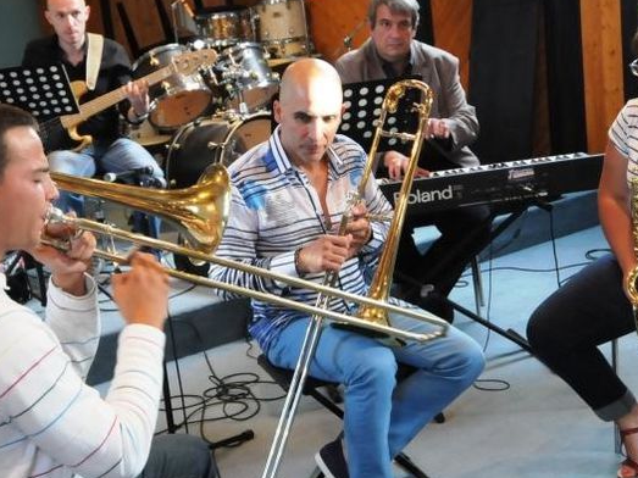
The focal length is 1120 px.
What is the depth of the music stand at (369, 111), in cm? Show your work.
Endpoints: (341, 119), (417, 119)
Actual size ≈ 26.3 cm
Size in pixels = 417 − 341 = 76 px
Depth = focal length × actual size ÷ size in pixels = 1120 × 26.3 ÷ 76 = 387.6 cm
